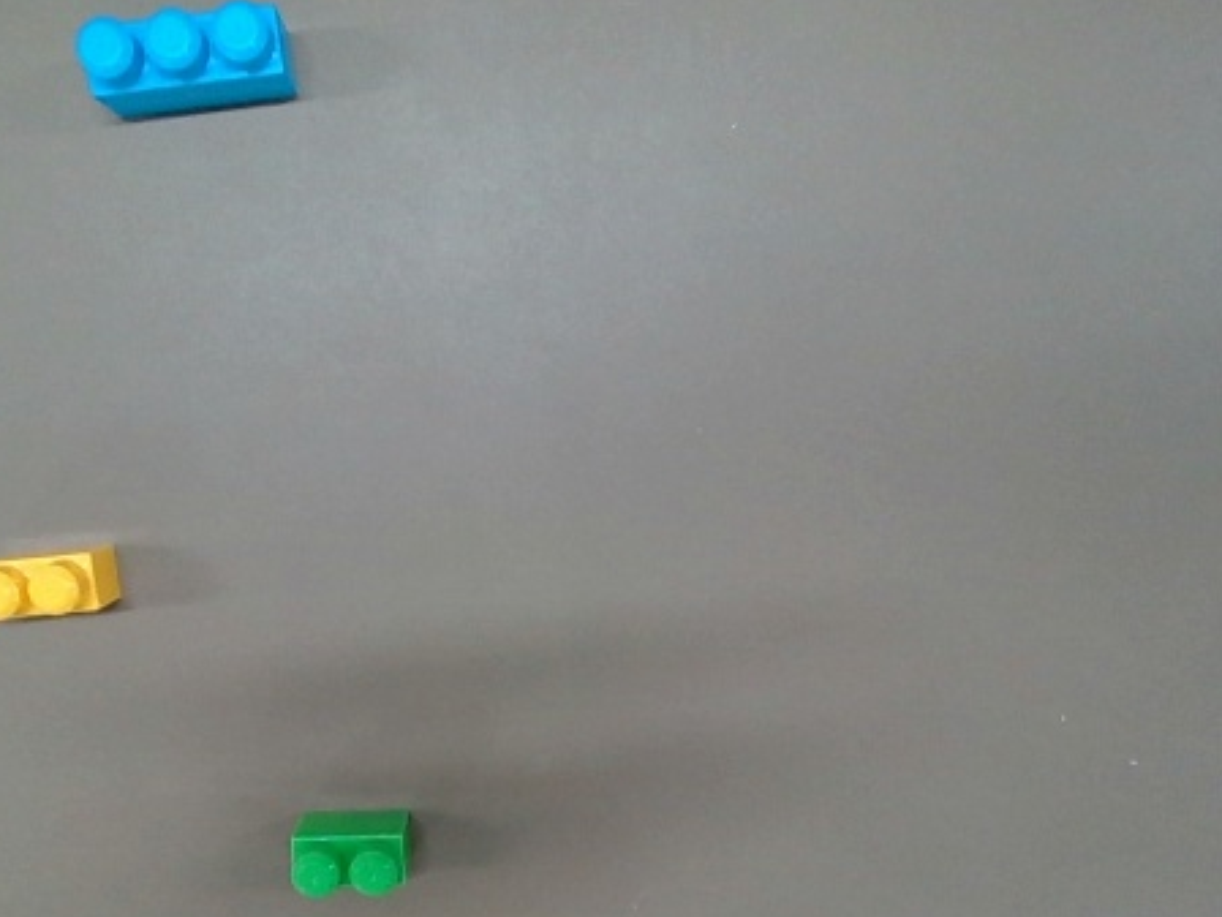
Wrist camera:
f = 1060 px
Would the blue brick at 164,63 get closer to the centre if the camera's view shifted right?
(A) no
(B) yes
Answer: (A)
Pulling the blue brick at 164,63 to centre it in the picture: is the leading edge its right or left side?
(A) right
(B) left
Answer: (A)
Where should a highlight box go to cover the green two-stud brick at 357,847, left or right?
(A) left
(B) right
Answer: (A)
